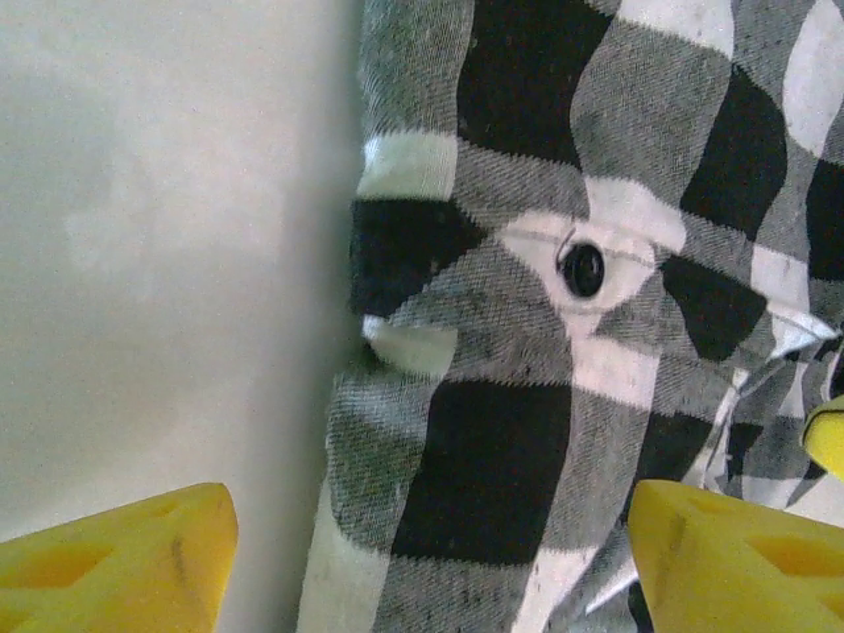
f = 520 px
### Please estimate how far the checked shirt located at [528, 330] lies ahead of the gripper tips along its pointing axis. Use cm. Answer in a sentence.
The along-axis distance from the fingertips to the checked shirt located at [528, 330] works out to 2 cm.

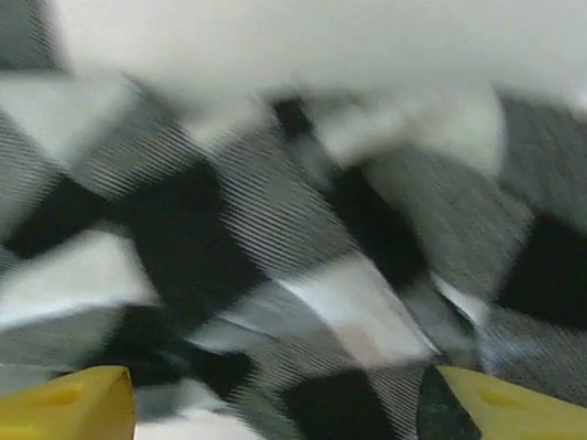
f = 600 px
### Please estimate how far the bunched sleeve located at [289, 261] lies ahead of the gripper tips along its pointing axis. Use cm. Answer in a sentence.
The along-axis distance from the fingertips to the bunched sleeve located at [289, 261] works out to 4 cm.

